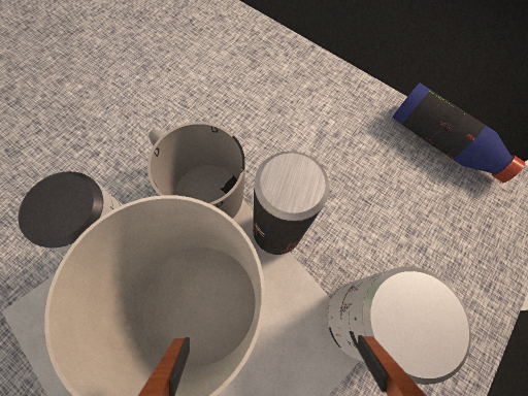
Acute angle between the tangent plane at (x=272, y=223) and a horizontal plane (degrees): 90
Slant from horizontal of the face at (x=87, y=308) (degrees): 89
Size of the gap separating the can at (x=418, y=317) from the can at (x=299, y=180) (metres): 0.060
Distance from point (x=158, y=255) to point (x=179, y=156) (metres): 0.104
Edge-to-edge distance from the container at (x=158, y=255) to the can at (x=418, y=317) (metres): 0.069
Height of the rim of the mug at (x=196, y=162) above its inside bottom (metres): 0.077
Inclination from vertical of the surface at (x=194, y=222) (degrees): 1
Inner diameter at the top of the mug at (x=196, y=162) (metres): 0.081
